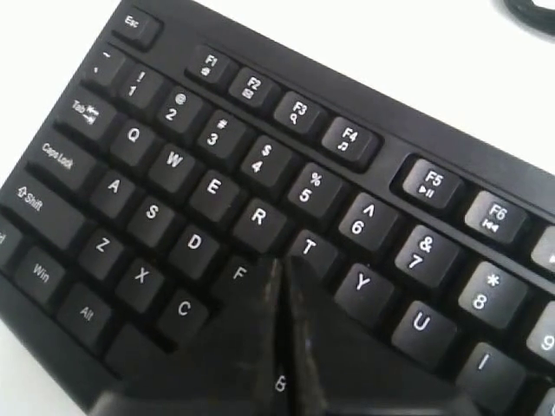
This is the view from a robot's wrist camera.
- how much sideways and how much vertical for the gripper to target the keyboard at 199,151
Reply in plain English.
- Needs 1.1 inches to the left and 1.3 inches up to point at the keyboard at 199,151.
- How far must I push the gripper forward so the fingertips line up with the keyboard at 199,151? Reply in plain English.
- About 1.8 inches along the axis.
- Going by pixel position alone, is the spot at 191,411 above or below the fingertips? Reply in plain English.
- The spot at 191,411 appears below the fingertips in the 2D image.
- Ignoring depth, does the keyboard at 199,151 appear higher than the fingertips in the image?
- Yes.
